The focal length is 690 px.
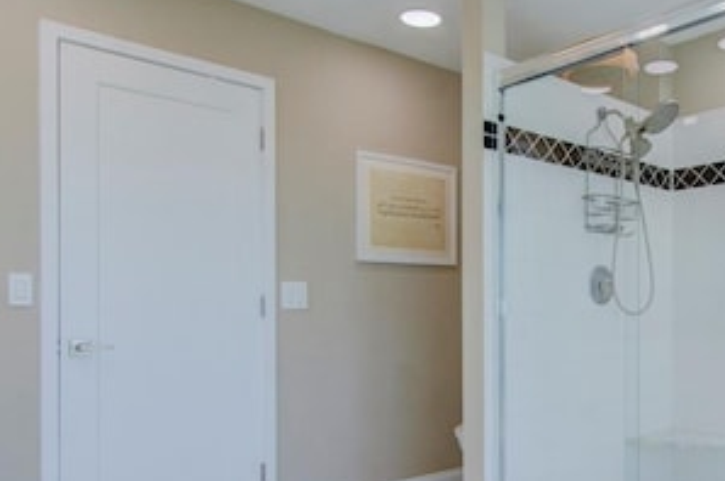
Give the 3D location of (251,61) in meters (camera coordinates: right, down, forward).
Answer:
(-0.46, -0.80, 3.35)

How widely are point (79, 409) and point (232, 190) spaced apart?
108cm

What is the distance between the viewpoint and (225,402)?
3.17 m

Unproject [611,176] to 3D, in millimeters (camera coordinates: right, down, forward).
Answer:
(1179, -305, 3101)

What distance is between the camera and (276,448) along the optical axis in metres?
3.26

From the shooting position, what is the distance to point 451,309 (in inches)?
153

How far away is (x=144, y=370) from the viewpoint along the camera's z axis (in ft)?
9.87

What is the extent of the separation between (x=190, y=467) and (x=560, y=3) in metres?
2.61

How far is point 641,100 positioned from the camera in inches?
119

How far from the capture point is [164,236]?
308cm

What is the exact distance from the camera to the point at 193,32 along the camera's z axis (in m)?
3.23

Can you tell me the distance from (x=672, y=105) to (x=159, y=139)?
2.33 metres

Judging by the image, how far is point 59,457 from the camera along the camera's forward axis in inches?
111

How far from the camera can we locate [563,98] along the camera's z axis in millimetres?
2846

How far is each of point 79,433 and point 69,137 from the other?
1129mm

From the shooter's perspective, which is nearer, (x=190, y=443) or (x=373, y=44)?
(x=190, y=443)

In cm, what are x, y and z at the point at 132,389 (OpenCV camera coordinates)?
(-89, 61, 298)

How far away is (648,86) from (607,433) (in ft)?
5.28

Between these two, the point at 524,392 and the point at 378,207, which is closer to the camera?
the point at 524,392

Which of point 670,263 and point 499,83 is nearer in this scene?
point 499,83

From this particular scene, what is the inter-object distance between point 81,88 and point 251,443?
161cm
